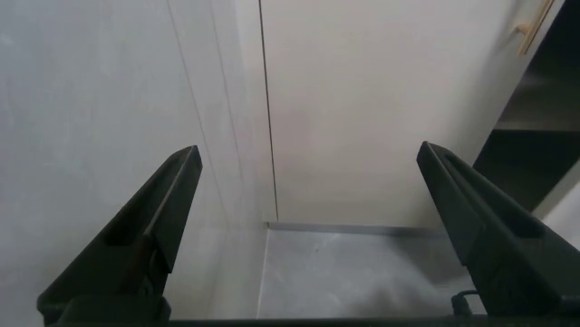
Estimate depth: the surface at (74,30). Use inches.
5.1
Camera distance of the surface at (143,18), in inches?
7.0
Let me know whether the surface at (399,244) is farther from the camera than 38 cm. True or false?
True.
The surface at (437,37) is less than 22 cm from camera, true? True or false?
False.
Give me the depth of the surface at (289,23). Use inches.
16.1
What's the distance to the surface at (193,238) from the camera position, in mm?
279
